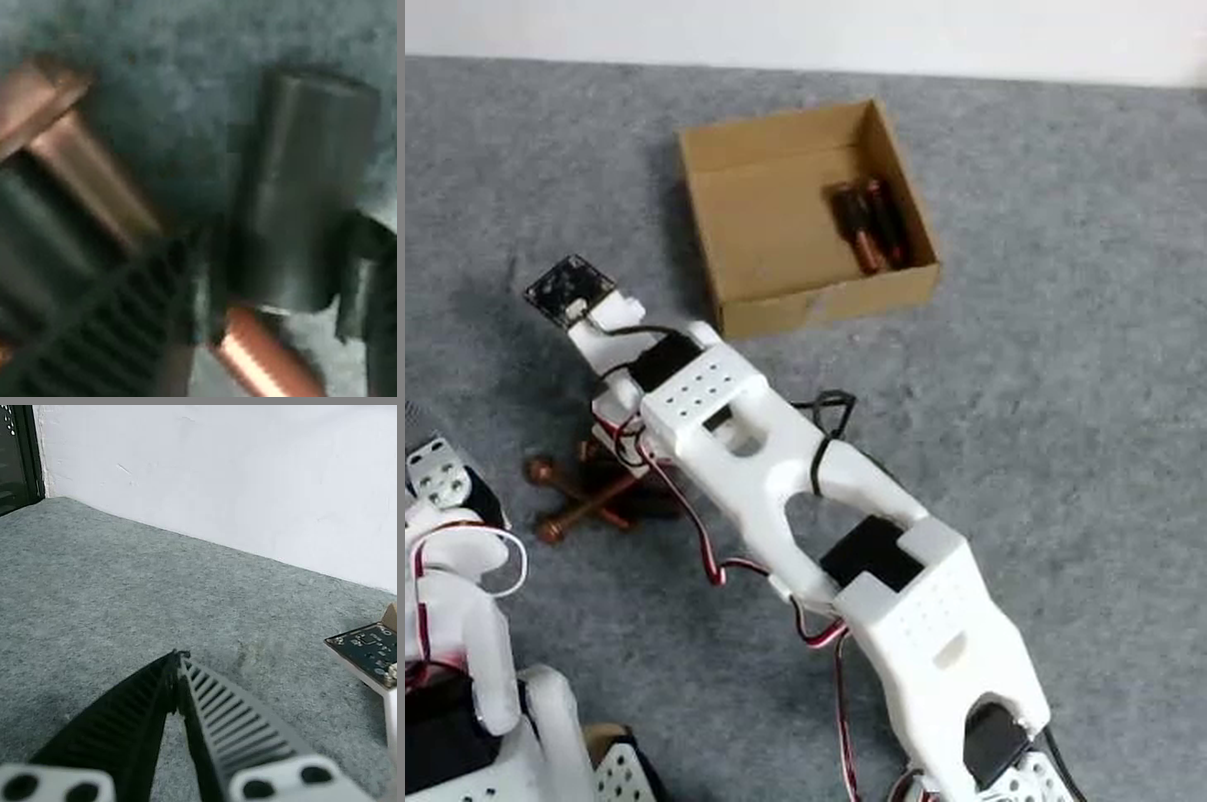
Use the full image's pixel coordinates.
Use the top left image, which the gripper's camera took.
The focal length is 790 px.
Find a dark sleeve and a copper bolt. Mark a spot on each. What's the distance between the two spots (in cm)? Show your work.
Dark sleeve: pixel (301, 176), depth ≈ 11.0 cm
Copper bolt: pixel (78, 151), depth ≈ 11.4 cm
Gap in the image plane ≈ 3.2 cm
Depth gap = 11.4 − 11.0 = 0.4 cm
Distance = √(gap in the image plane² + depth gap²) = √(3.2² + 0.4²) = 3.2 cm
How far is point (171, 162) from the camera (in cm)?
12.5
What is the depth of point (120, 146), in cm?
12.5
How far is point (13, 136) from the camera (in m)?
0.112
